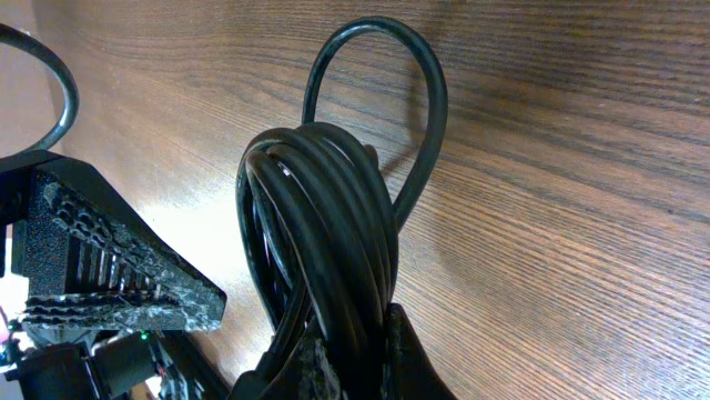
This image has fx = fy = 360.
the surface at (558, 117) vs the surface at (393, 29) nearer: surface at (558, 117)
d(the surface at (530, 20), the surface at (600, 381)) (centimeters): 13.4
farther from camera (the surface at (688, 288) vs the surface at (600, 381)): surface at (600, 381)
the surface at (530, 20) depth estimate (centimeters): 12.5
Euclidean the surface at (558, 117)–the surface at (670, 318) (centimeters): 7.4
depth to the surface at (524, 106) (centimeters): 13.2
